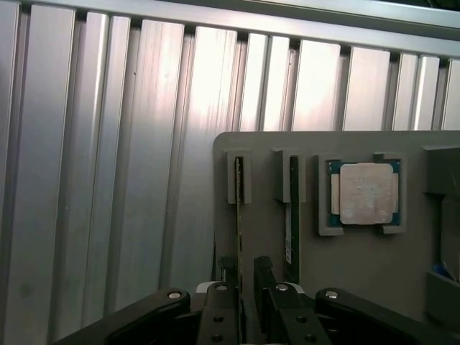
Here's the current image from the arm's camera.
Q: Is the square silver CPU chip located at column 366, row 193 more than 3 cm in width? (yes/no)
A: yes
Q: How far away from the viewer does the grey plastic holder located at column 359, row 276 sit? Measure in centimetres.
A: around 21.3 cm
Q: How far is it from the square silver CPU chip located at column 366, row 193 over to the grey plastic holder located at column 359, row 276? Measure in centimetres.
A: around 6.5 cm
